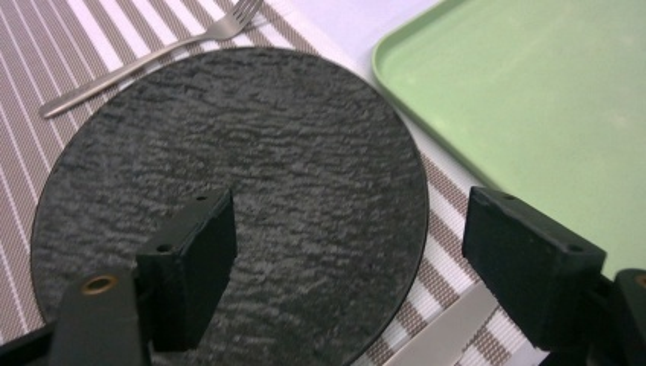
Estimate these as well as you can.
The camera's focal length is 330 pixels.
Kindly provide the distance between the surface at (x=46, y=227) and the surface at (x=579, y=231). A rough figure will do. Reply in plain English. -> The distance from the surface at (x=46, y=227) to the surface at (x=579, y=231) is 29 cm.
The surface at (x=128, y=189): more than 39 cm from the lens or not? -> No.
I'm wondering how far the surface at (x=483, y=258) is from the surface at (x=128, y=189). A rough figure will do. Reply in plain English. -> The surface at (x=483, y=258) lies at a distance from the surface at (x=128, y=189) of about 19 cm.
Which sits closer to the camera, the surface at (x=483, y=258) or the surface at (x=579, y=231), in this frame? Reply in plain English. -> Comparing how far the surface at (x=483, y=258) and the surface at (x=579, y=231) are from the camera, the nearer is the surface at (x=483, y=258).
